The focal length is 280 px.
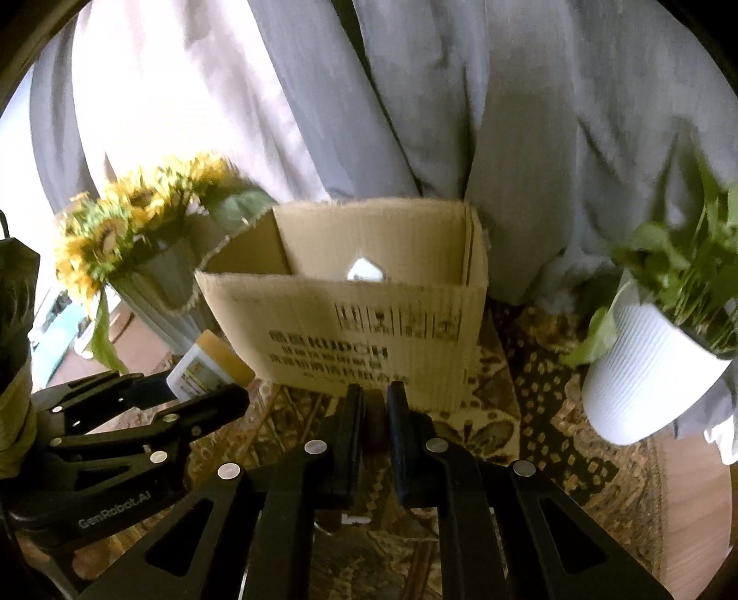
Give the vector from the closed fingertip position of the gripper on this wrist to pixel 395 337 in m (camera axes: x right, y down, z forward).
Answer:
(0.014, -0.023, 0.060)

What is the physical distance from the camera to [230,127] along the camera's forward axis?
0.826 feet

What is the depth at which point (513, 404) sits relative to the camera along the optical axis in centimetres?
24.4

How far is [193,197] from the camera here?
26.4 cm

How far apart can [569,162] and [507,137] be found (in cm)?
6.2

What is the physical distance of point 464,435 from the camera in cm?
22.9

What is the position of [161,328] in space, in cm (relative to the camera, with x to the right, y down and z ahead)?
(-27.7, 1.6, 29.5)

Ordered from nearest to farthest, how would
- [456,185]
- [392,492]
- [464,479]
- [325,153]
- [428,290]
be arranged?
[464,479], [428,290], [392,492], [456,185], [325,153]

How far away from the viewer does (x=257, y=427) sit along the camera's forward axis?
256 millimetres

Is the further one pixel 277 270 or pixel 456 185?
pixel 277 270

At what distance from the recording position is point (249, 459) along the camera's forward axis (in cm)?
22.8

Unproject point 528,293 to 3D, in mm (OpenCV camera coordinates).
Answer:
(186, -28, 304)

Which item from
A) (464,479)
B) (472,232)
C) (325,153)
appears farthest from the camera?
(325,153)

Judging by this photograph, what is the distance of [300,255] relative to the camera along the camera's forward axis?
1.113 feet

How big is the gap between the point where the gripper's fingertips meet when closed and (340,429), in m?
0.048

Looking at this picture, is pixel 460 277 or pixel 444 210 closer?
pixel 444 210

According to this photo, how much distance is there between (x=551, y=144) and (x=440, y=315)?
16.6 cm

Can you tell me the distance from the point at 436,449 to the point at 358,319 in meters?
0.121

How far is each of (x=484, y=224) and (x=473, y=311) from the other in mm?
130

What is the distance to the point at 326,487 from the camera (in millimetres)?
62

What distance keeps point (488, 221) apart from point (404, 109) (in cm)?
13.1

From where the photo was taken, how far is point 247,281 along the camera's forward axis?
0.621 ft

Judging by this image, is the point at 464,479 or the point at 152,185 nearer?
the point at 464,479

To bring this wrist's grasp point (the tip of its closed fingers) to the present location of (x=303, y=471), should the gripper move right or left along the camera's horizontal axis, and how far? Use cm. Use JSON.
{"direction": "left", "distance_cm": 1.9}

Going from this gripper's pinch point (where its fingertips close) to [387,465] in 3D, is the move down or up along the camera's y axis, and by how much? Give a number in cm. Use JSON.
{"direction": "down", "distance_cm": 9.0}

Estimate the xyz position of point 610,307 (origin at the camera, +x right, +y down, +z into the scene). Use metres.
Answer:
(0.168, -0.006, 0.149)

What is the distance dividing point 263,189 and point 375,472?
337 mm
